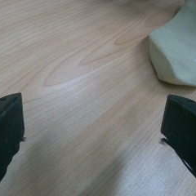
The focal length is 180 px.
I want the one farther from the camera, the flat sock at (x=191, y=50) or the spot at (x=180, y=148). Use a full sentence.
Measured from the camera, the farther of the flat sock at (x=191, y=50) and the spot at (x=180, y=148) is the flat sock at (x=191, y=50).
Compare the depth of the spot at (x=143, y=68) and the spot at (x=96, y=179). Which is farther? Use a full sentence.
Comparing the spot at (x=96, y=179) and the spot at (x=143, y=68), the more distant object is the spot at (x=143, y=68).
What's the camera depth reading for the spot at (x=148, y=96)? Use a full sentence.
The range from the camera to the spot at (x=148, y=96) is 156 mm.
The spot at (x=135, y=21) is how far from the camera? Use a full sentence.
The distance from the camera to the spot at (x=135, y=21) is 218 mm.
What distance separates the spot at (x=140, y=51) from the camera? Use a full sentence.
The estimated depth of the spot at (x=140, y=51) from the camera is 188 mm.
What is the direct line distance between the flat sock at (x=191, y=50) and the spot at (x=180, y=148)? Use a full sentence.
Measured in 3D, the distance from the flat sock at (x=191, y=50) to the spot at (x=180, y=148) is 156 mm.
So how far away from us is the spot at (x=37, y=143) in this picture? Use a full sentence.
Measured from the camera, the spot at (x=37, y=143) is 110 mm away.
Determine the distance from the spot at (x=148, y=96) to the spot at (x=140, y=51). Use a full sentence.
The straight-line distance between the spot at (x=148, y=96) and the spot at (x=140, y=51) is 56 mm.
